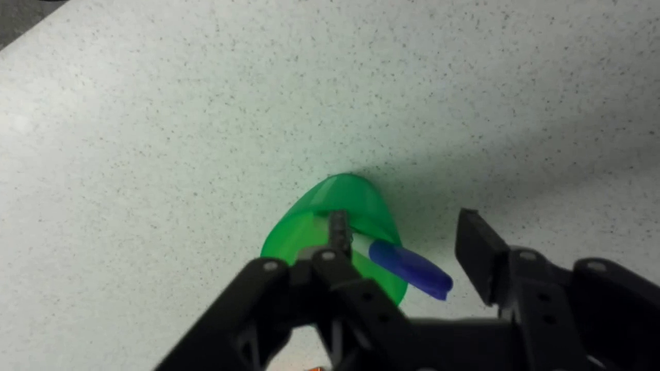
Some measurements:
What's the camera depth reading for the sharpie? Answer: The distance from the camera to the sharpie comes out to 166 millimetres.
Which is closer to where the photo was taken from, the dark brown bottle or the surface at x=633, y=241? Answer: No dark brown bottle in view, so I can't say.
